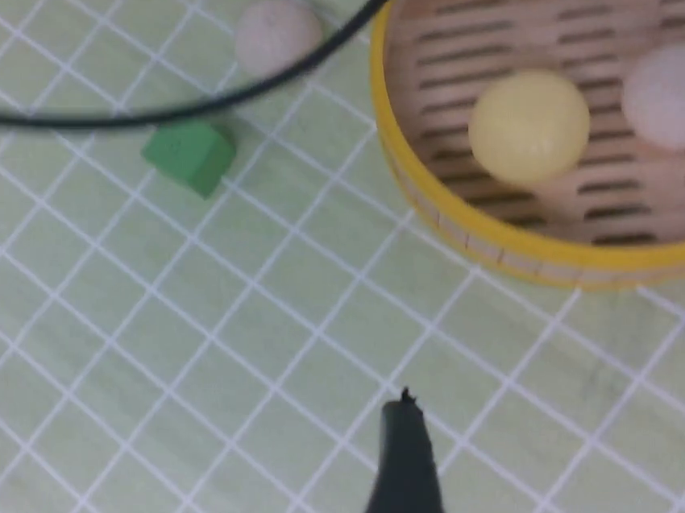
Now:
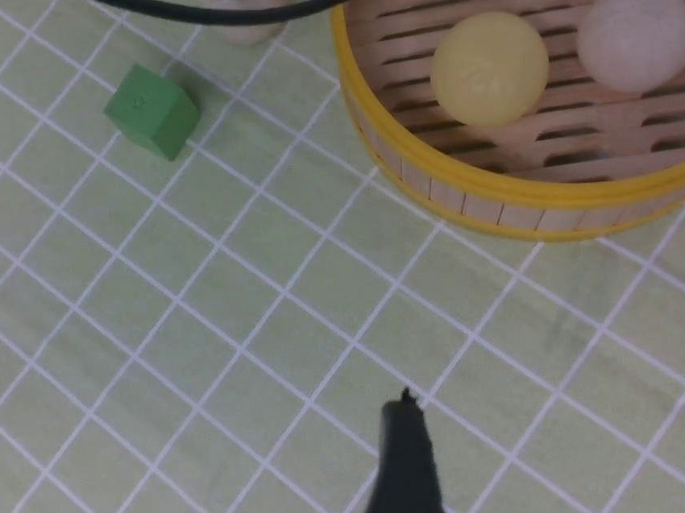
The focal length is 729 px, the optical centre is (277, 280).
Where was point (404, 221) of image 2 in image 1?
[439, 265]
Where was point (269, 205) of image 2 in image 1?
[303, 246]
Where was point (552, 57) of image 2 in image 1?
[594, 111]
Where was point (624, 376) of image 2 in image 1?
[658, 428]
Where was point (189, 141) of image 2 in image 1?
[224, 179]
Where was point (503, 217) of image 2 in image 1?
[541, 270]
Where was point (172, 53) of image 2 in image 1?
[208, 91]
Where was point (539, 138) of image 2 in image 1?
[579, 190]
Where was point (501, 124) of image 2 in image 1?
[538, 179]
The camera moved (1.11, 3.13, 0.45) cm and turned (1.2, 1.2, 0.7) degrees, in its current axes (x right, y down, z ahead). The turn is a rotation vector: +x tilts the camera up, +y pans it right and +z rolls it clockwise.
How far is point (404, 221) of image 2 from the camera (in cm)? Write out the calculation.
In image 1: (439, 265)
Lens distortion: small
Corrected for the turn = (439, 265) rotated by (-1.2, -1.2, -0.7) degrees = (423, 278)
Disparity in y = 278 - 221 = 57 px
Pixels from centre = 278 - 280 = -2 px
Depth = (focal length * move down - pixels from centre * move ahead) / disparity = (729 * 3.13 - (-2) * 0.45) / 57 = (2281.77 - (-0.9)) / 57 = 2282.67 / 57 = 40.0 cm
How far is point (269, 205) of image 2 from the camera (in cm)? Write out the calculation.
In image 1: (303, 246)
Lens distortion: small
Corrected for the turn = (303, 246) rotated by (-1.2, -1.2, -0.7) degrees = (287, 261)
Disparity in y = 261 - 205 = 56 px
Pixels from centre = 261 - 280 = -19 px
Depth = (focal length * move down - pixels from centre * move ahead) / disparity = (729 * 3.13 - (-19) * 0.45) / 56 = (2281.77 - (-8.55)) / 56 = 2290.32 / 56 = 40.9 cm
